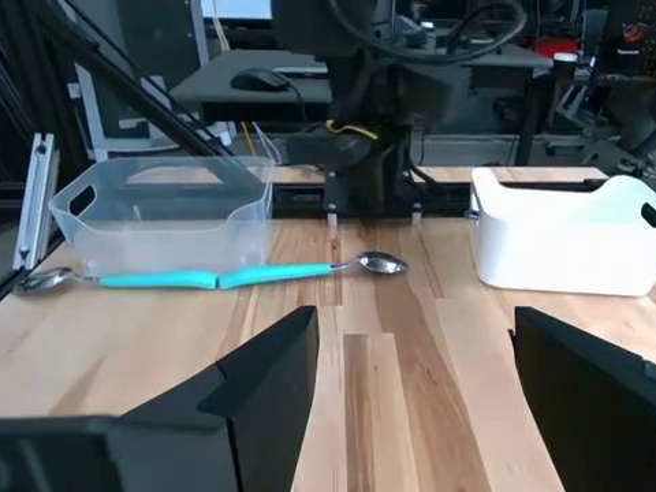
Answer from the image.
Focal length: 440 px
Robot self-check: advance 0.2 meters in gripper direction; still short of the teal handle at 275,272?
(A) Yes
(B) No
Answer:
(A)
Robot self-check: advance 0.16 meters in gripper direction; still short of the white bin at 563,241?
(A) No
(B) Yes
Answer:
(B)
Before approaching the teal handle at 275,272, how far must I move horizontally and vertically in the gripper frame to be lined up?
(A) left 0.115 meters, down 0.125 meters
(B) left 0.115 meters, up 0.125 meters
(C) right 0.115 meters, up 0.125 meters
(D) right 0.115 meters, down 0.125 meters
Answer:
(A)
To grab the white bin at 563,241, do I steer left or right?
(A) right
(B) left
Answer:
(A)
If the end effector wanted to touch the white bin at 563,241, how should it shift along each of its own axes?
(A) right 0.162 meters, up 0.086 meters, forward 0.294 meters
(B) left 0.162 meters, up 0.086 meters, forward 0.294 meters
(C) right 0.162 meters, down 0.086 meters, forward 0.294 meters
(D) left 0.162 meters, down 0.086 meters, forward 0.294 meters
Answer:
(C)
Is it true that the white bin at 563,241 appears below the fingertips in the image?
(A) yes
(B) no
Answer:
(B)
